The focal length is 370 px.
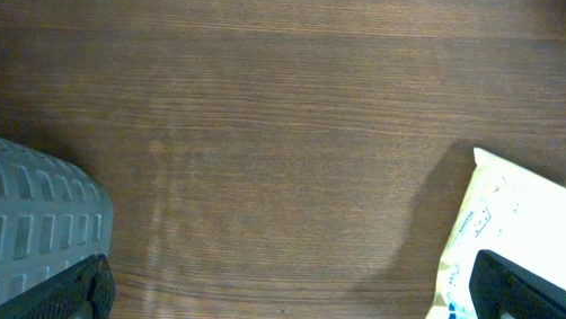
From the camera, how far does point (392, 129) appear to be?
362mm

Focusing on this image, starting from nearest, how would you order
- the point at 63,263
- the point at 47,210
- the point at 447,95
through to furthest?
the point at 47,210
the point at 63,263
the point at 447,95

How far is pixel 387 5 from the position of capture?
0.38 metres

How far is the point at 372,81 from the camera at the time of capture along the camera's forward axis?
1.212ft

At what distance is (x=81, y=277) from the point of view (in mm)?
86

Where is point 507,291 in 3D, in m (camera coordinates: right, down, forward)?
(0.048, 0.028, 0.078)

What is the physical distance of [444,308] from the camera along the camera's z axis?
0.31 metres

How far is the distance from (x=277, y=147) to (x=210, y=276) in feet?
0.46

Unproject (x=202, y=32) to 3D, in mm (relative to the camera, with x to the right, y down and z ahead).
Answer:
(-86, -136, 387)

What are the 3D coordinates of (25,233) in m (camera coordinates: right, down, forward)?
(-0.157, 0.045, 0.228)

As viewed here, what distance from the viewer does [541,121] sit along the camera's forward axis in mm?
354

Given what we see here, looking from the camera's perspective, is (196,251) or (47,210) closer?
(47,210)

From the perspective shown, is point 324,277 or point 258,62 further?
point 258,62

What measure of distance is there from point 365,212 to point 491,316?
27.1cm

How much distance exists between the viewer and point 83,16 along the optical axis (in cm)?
39.8

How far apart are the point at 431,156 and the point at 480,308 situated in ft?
0.94

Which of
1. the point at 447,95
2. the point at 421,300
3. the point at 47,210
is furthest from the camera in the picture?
the point at 447,95

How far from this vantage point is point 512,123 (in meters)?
0.35

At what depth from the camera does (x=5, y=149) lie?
0.762 ft

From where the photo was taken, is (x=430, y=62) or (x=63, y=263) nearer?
(x=63, y=263)

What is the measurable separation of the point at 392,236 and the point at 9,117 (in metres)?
0.41

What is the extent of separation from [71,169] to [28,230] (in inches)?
3.94

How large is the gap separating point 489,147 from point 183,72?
320 mm
